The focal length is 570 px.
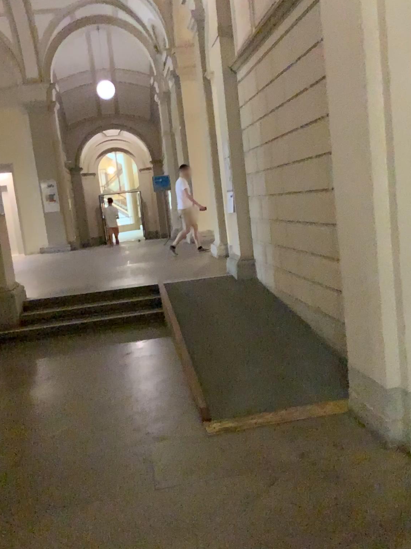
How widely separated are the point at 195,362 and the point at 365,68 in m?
2.69

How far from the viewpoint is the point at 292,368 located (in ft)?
14.9

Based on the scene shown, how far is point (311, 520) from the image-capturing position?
8.45 ft

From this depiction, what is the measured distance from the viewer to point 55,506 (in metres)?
2.96

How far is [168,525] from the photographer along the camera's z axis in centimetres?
267

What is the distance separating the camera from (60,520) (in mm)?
2821

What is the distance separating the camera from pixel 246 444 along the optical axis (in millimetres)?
3445

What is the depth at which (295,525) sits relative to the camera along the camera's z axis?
2550 millimetres

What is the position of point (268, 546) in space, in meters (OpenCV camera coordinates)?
(0.27, 1.15, 2.42)

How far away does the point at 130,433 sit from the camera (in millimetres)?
3804

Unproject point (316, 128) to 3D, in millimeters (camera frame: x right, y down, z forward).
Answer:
(918, -1205, 4717)

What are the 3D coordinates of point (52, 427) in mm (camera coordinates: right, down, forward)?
(-1073, 1075, 4046)

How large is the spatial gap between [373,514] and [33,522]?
5.33 feet

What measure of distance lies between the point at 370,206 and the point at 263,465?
1.54 m

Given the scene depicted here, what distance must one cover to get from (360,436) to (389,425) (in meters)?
0.24

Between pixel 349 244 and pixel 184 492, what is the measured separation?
5.63ft

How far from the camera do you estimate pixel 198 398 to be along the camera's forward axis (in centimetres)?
419
